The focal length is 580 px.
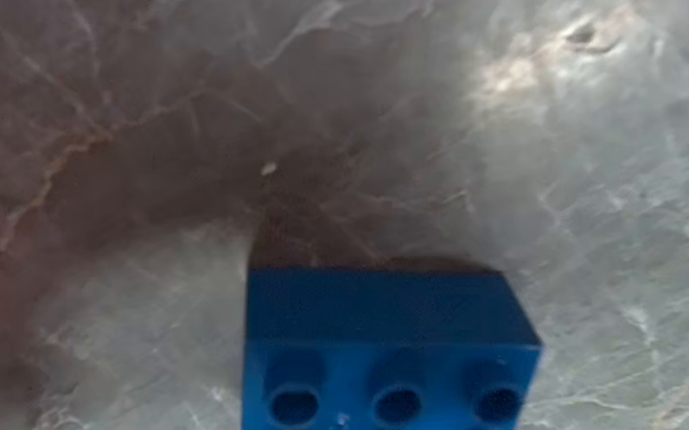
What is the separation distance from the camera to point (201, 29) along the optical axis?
83 mm

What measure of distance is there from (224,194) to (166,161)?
0.01m

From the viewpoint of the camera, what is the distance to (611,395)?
0.428 feet

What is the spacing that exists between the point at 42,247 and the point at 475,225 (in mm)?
74

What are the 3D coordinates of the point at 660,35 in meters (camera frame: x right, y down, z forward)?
(0.049, -0.026, 0.092)

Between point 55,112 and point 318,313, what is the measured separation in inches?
1.92

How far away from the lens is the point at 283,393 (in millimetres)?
91

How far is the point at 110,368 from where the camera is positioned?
0.11 metres

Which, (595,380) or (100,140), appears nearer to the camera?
(100,140)

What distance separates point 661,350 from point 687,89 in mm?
56

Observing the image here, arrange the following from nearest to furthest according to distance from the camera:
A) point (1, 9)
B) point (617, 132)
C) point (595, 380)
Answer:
point (1, 9), point (617, 132), point (595, 380)

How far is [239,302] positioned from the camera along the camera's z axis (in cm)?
10.6

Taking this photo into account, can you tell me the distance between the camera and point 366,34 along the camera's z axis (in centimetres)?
8.6

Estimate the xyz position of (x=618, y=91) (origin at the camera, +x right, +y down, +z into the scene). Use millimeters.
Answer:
(44, -18, 96)

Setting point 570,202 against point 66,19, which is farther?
point 570,202

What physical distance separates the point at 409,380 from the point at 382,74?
44 millimetres

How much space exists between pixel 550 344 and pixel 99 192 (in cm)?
9.1

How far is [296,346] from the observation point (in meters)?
0.09

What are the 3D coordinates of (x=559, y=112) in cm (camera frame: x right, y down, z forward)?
(3.5, -1.5, 9.6)

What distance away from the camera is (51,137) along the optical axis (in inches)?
3.44

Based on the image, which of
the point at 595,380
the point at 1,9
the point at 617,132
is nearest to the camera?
the point at 1,9

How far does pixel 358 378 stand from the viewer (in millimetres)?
92

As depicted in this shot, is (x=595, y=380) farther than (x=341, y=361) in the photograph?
Yes
